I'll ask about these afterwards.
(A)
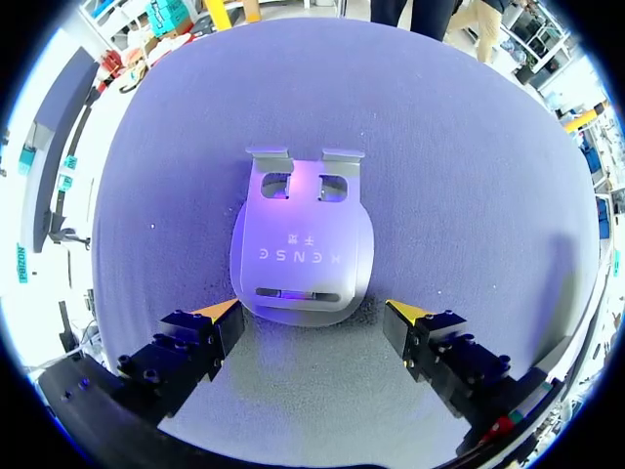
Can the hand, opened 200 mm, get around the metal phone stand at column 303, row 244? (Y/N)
Y
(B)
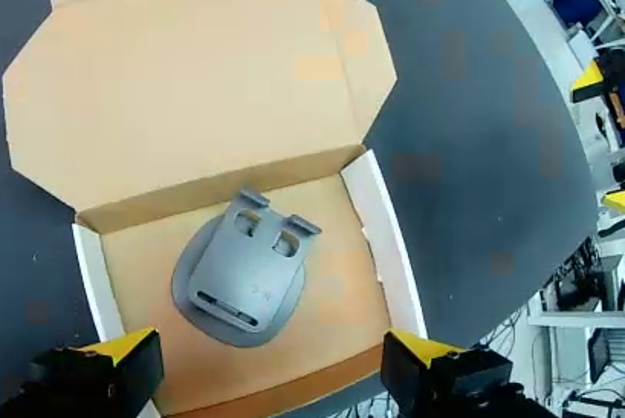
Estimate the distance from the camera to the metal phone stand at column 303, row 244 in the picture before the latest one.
99 mm
